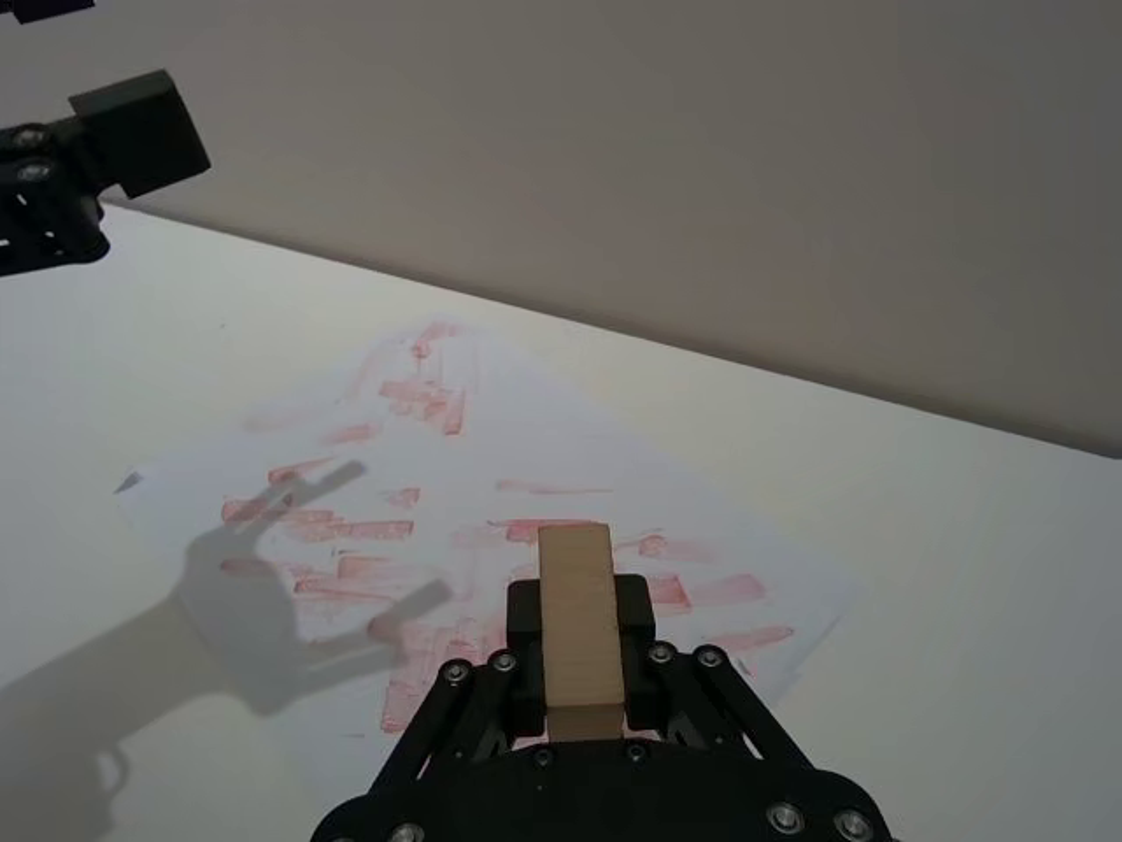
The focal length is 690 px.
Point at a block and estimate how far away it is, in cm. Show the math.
Position in the image: (577, 634)
Endpoints: (543, 633), (618, 629)
Size in pixels = sqrt((618 - 543)^2 + (633 - 629)^2) = 75 px
Physical size: about 1.6 cm
Distance = focal length * physical size / size in pixels = 690 * 1.6 / 75 = 14.7 cm
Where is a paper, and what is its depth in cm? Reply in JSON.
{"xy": [440, 456], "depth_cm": 34.9}
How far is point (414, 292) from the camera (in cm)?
44.3
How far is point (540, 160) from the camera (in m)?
0.392
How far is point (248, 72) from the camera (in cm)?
44.3
